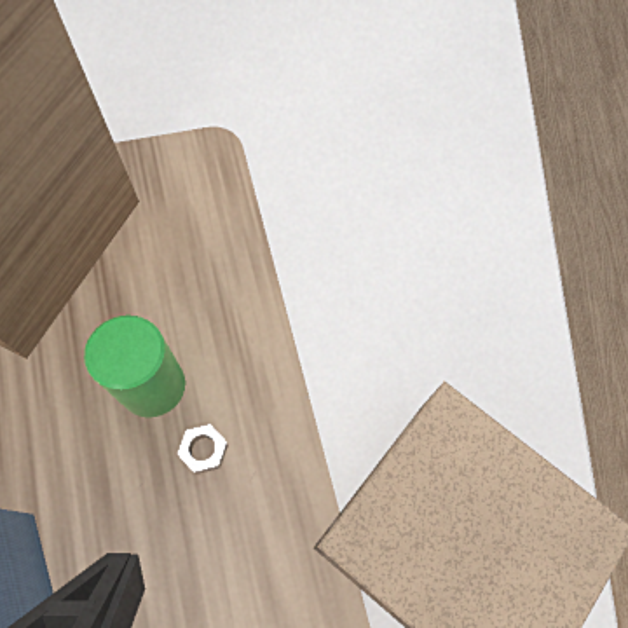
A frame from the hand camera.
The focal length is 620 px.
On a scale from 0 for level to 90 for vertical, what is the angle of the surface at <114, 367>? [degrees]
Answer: 0°
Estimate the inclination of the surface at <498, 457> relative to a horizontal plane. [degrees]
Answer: 0°
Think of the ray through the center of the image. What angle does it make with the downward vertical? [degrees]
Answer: 21°
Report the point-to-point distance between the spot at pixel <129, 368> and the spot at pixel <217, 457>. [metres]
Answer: 0.05 m
